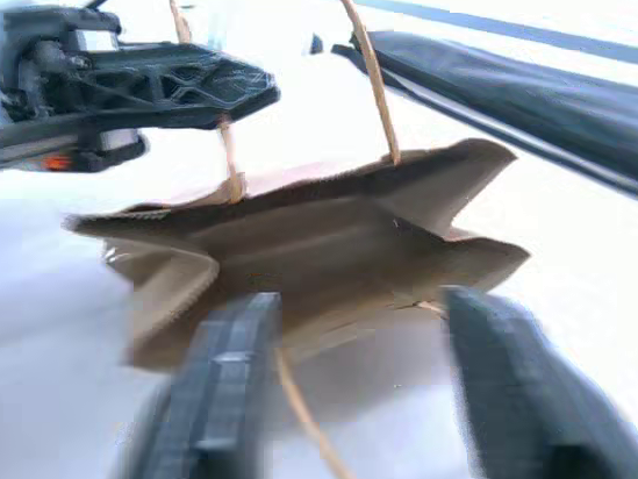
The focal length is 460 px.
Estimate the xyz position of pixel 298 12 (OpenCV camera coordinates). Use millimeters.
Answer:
(-37, -401, 814)

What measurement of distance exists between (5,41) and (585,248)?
0.356 m

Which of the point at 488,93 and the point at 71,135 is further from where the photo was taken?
the point at 488,93

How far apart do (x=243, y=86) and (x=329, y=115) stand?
385 millimetres

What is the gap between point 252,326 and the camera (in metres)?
0.077

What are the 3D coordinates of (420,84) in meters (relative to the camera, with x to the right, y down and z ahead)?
(0.138, -0.211, 0.628)

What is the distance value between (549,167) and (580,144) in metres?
0.060

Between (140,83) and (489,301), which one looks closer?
(489,301)

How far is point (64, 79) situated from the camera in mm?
164

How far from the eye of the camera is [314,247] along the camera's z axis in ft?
0.999

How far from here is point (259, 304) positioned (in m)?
0.084

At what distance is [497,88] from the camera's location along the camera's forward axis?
1.795 ft

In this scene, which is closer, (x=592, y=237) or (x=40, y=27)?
(x=40, y=27)

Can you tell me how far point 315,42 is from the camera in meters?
0.849

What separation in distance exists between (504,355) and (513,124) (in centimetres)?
50.2

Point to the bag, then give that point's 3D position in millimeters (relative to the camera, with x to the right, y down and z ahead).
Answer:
(331, 256), at (8, 11, 298)

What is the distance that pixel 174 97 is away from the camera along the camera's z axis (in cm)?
16.7

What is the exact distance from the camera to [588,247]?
0.331 m
